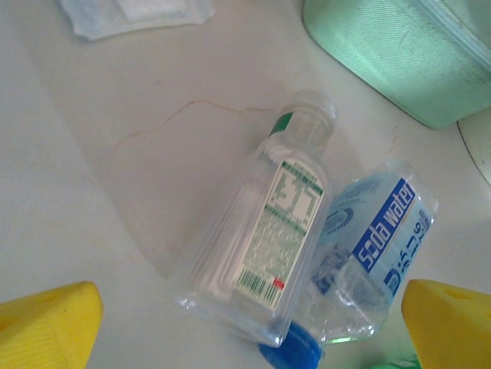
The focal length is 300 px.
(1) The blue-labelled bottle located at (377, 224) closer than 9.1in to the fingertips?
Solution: Yes.
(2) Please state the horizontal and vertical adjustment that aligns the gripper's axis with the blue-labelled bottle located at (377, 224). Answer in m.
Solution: Right 0.077m, down 0.028m.
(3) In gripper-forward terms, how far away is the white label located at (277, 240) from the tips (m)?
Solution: 0.048m.
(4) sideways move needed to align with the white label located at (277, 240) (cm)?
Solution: Right 1.3cm.
